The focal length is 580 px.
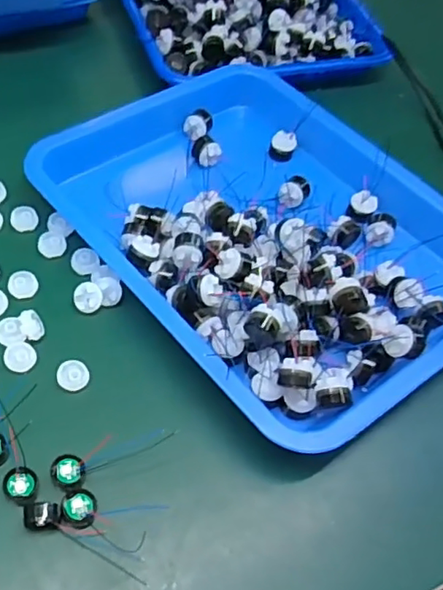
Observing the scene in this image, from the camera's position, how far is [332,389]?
375 mm

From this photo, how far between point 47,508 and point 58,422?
0.208 ft

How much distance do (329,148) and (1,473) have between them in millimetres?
389

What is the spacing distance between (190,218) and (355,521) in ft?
0.81

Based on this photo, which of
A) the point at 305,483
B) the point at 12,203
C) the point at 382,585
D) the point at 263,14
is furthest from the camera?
the point at 263,14

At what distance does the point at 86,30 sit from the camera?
662mm

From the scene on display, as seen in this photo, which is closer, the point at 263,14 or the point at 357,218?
the point at 357,218

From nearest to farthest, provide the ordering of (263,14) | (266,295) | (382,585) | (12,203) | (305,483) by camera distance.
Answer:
(382,585) < (305,483) < (266,295) < (12,203) < (263,14)

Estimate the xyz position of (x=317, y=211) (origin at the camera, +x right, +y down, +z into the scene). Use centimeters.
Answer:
(7.5, -6.4, 51.1)

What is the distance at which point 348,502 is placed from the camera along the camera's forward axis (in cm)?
36.8

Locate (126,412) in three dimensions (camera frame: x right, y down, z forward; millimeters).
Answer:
(-62, 77, 368)

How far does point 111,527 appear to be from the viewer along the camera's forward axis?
1.045 feet

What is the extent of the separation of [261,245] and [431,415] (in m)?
0.18

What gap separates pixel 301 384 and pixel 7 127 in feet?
1.21

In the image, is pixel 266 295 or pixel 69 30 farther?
pixel 69 30

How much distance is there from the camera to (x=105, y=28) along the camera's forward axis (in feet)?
2.19

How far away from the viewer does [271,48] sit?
0.61 m

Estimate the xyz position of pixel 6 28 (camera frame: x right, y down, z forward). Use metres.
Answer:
(-0.236, -0.283, 0.654)

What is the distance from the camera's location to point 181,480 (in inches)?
13.50

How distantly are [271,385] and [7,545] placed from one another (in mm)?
192

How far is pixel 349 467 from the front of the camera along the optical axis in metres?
0.39

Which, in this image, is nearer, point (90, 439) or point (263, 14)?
point (90, 439)

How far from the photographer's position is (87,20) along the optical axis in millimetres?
677
